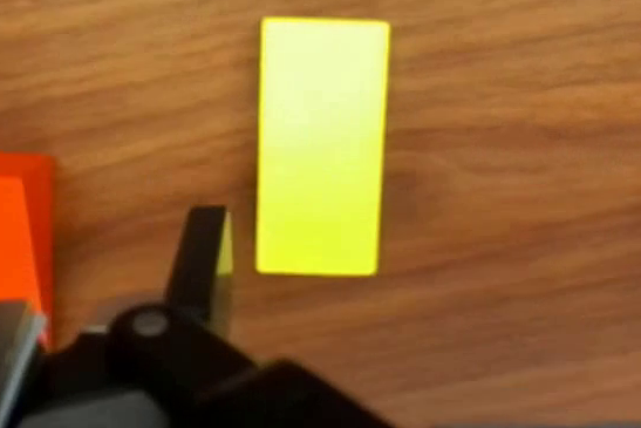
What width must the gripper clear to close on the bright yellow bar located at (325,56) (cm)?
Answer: 2.8cm.
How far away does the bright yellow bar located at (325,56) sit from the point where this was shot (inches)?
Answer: 7.6in.
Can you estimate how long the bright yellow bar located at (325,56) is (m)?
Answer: 0.059m.
